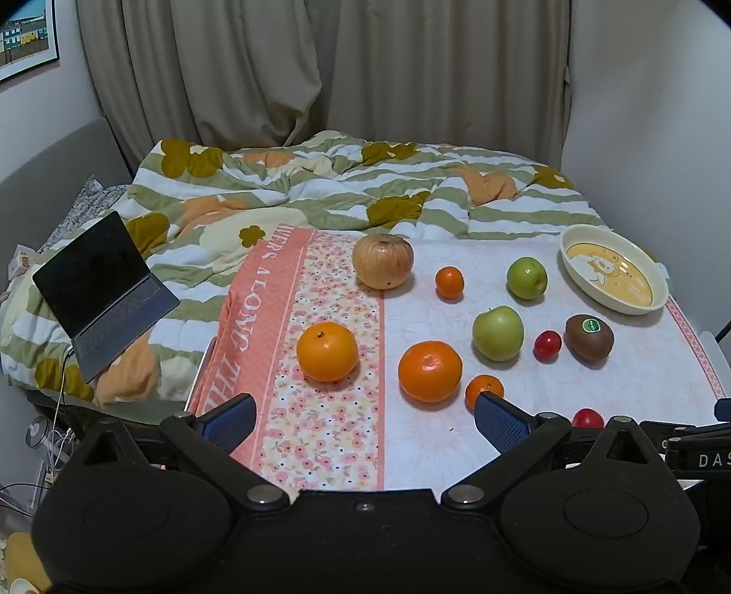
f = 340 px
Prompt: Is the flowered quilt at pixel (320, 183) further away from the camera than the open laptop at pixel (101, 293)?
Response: Yep.

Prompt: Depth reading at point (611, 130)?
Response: About 87.8 cm.

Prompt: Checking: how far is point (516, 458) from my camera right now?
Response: About 7.4 cm.

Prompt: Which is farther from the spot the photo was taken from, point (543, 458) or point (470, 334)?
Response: Point (470, 334).

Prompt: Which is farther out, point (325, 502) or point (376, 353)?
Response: Point (376, 353).

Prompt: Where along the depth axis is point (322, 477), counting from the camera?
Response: About 26.3 cm.

